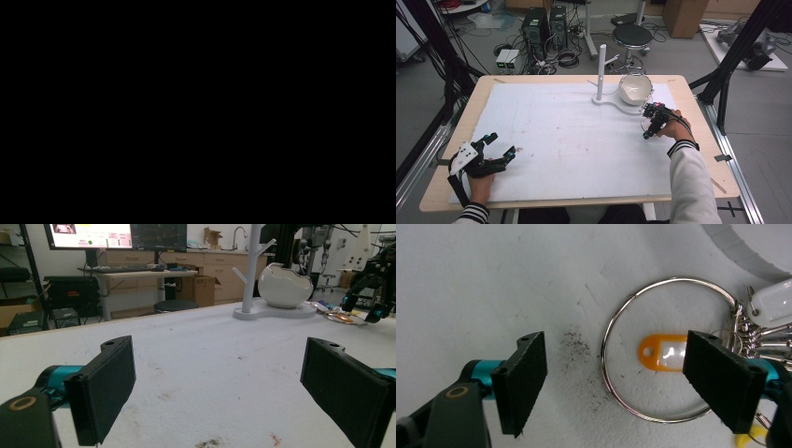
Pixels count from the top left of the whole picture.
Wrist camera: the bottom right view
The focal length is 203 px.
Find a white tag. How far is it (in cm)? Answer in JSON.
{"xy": [774, 304], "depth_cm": 10.5}
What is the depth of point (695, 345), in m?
0.083
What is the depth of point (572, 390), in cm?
12.1
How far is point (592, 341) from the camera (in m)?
0.118
